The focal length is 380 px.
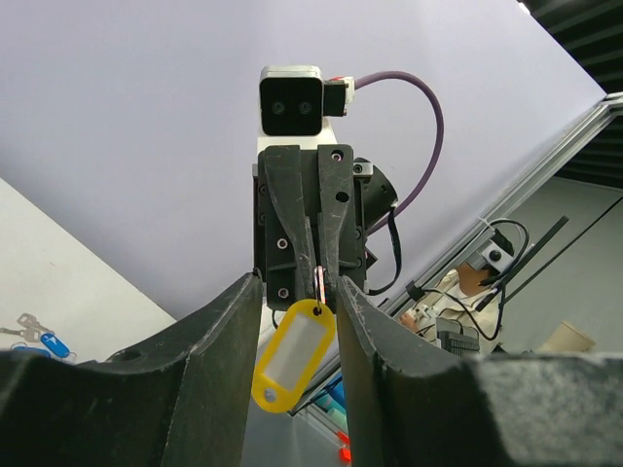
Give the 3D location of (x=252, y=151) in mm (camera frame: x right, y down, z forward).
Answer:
(-116, -177, 782)

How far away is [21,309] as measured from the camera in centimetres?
57.2

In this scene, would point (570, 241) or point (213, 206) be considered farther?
point (570, 241)

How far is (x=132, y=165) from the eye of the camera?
2.616 feet

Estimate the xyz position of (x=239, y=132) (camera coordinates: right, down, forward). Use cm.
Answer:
(-14.1, -21.3, 77.4)

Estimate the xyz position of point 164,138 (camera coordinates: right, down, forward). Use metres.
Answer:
(-0.298, -0.203, 0.782)

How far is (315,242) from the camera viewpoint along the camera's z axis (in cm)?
20.4

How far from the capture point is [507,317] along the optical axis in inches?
131.45

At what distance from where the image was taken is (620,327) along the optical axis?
2634 mm

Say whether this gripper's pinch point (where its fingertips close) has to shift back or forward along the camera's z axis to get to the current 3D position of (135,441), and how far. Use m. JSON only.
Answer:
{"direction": "back", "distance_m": 0.097}

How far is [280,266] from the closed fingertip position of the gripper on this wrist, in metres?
0.08

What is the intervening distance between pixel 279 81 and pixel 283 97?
1.1 cm

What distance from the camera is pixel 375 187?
1.049 feet

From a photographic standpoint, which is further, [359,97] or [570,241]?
[570,241]

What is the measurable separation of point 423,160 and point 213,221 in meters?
0.46

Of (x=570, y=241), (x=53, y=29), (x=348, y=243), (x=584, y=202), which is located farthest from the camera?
(x=584, y=202)

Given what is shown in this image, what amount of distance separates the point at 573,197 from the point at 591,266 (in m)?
1.00

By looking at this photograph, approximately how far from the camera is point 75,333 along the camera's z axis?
611 millimetres

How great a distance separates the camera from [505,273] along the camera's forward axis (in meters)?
0.64

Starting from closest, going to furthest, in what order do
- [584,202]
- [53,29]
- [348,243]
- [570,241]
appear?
[348,243] < [53,29] < [570,241] < [584,202]

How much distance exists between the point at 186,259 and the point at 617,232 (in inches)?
149.44

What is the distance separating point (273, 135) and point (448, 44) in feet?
2.02

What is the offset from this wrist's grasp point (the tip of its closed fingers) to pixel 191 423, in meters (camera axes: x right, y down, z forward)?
(-0.015, 0.015, -0.084)

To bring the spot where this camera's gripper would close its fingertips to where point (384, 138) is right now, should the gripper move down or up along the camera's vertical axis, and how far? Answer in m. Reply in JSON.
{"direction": "up", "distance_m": 0.216}

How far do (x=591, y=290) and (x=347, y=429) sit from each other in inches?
144.99

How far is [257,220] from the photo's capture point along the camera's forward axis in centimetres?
24.3

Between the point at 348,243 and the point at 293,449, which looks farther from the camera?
the point at 293,449
